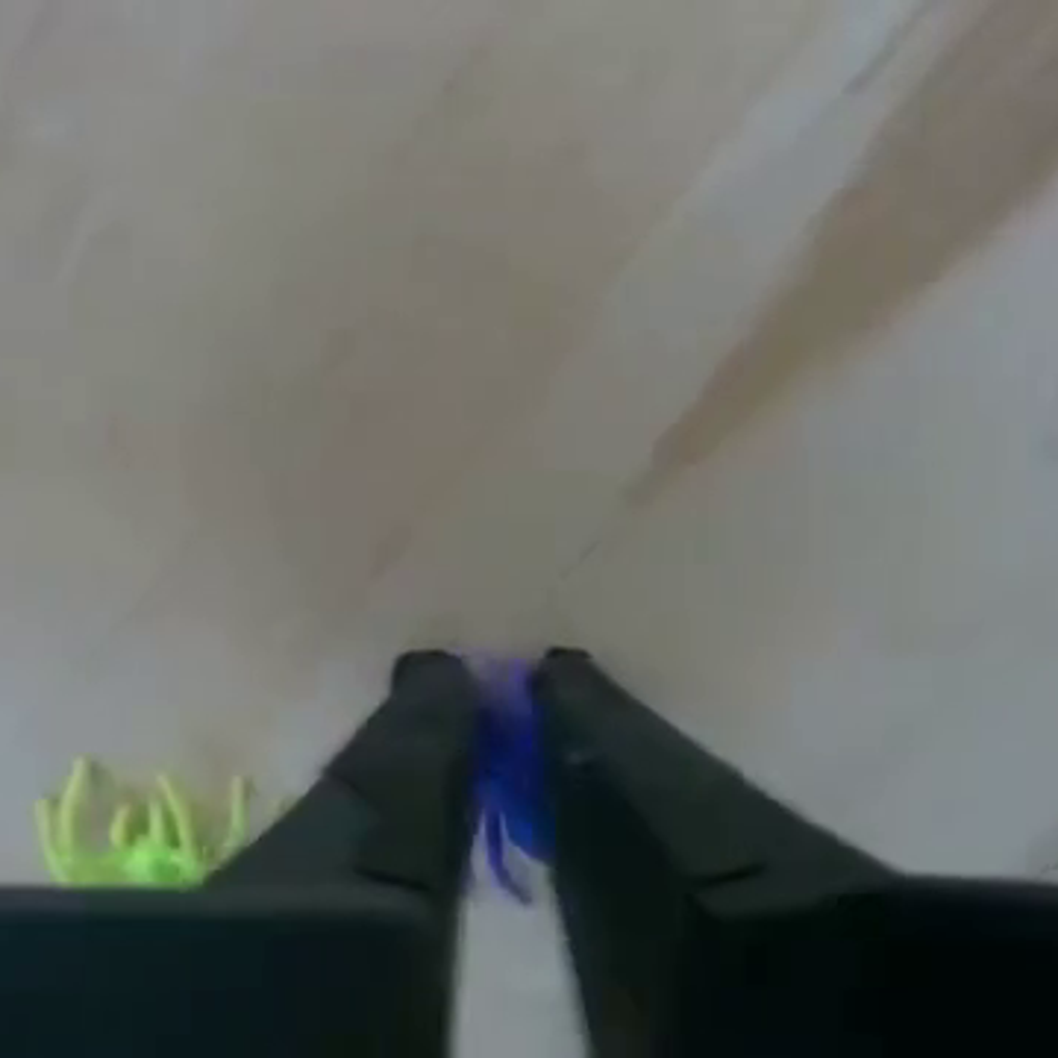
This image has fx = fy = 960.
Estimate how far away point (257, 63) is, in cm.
7.6
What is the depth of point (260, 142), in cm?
7.9
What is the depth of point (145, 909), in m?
0.04
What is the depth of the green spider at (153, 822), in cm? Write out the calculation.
Physical span: about 2.4 cm
Edges: (36, 822), (245, 822)
Span in pixels = 245 - 36 = 209 px
Depth = focal length * physical span / span in pixels = 960 * 2.4 / 209 = 11.0 cm
